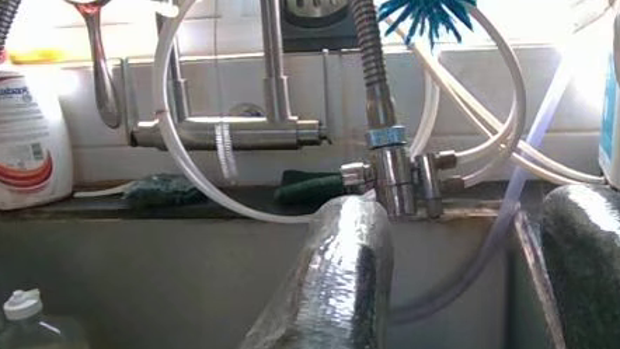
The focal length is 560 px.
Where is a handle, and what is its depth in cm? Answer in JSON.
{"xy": [104, 91], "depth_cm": 55.7}
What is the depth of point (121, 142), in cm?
57.8
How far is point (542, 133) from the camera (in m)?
0.46
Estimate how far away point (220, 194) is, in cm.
48.9
